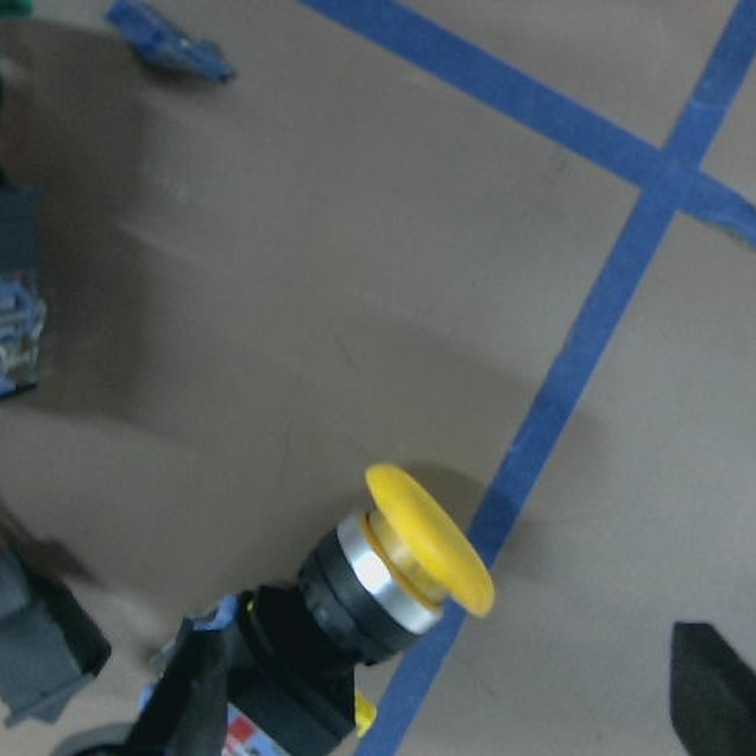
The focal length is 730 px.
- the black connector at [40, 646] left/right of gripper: left
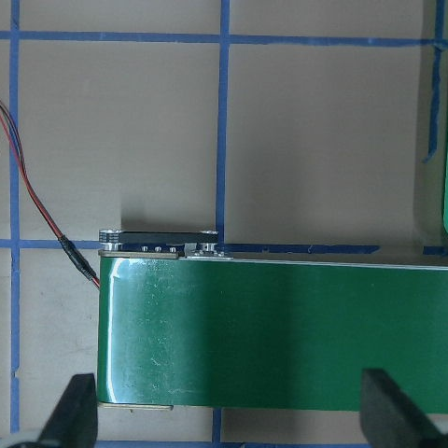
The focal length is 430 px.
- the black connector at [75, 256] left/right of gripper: left
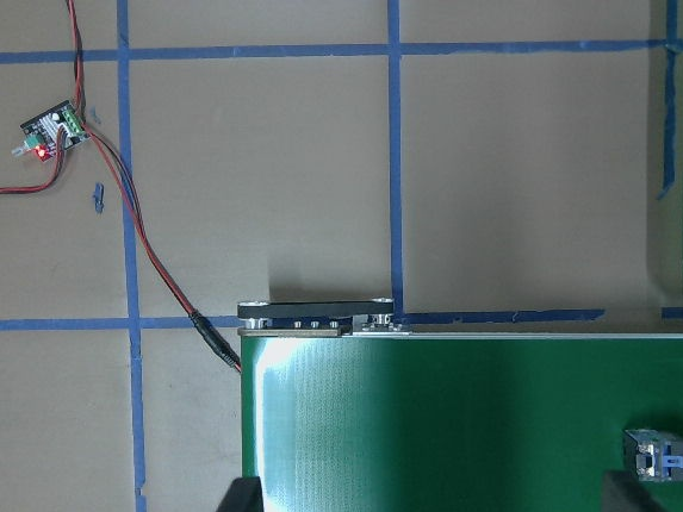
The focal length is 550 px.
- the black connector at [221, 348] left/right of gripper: left
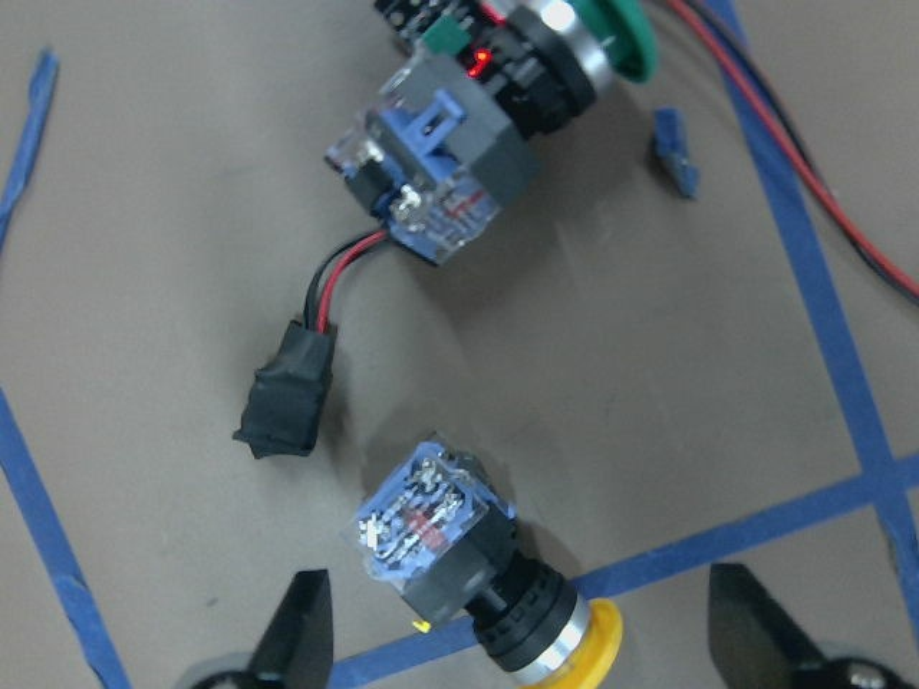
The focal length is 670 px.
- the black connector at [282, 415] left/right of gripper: left
